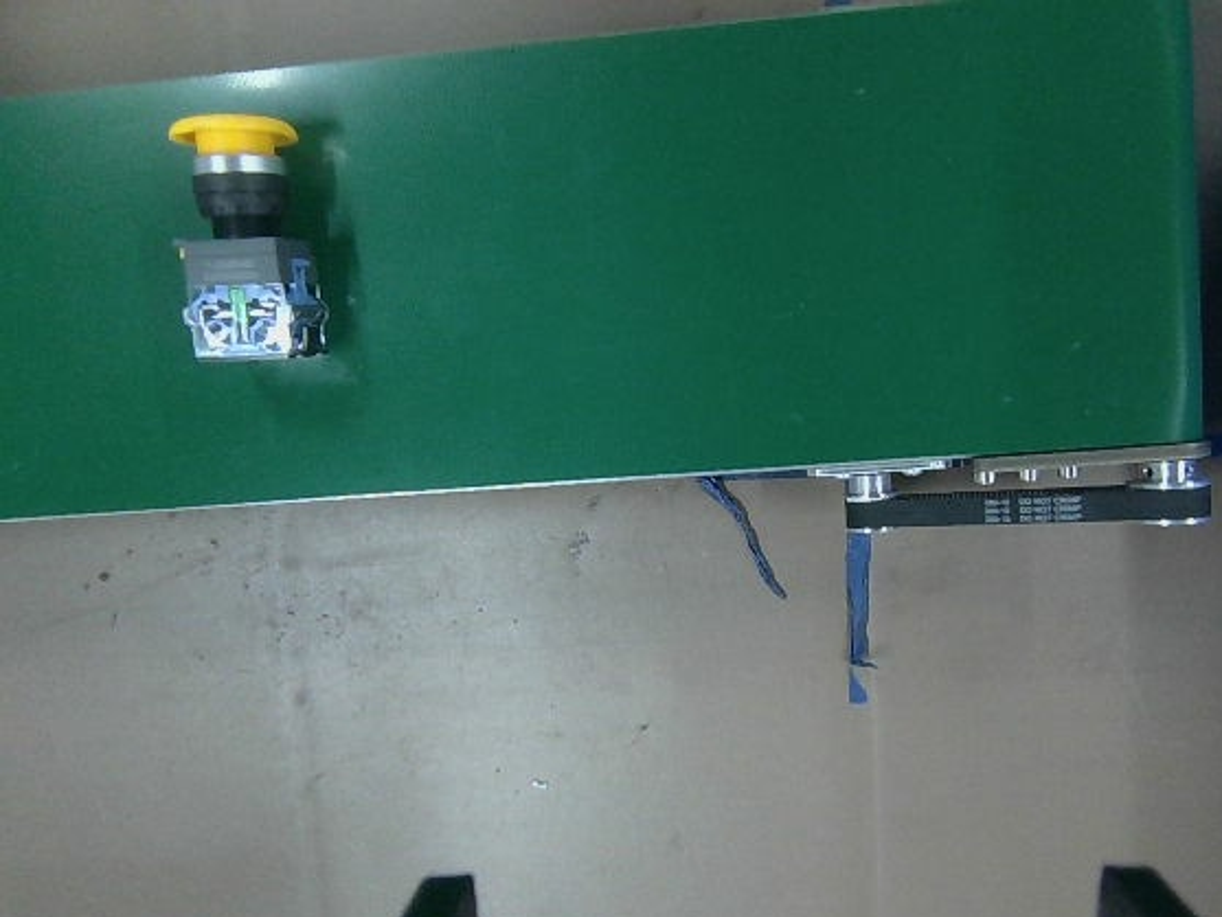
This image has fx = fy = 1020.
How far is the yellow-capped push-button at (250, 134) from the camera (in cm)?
33.7
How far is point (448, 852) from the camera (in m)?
0.452
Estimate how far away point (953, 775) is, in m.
0.432
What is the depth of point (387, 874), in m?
0.455
